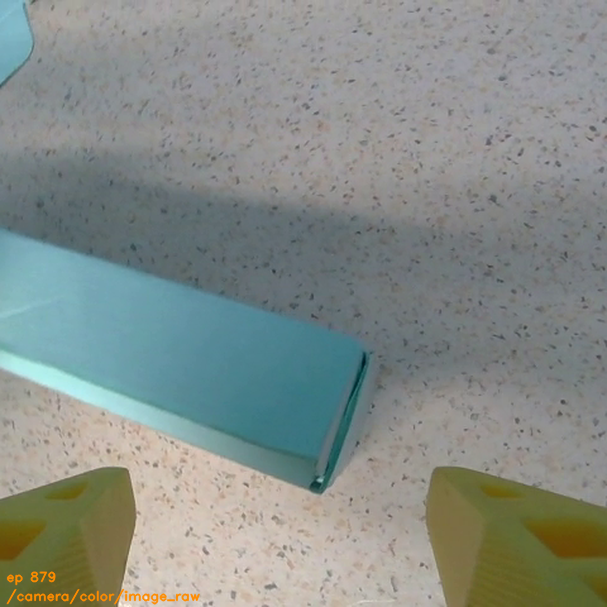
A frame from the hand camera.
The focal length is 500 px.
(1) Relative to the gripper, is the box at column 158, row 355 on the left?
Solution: yep
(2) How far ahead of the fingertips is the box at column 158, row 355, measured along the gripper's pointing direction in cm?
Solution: 5.1cm
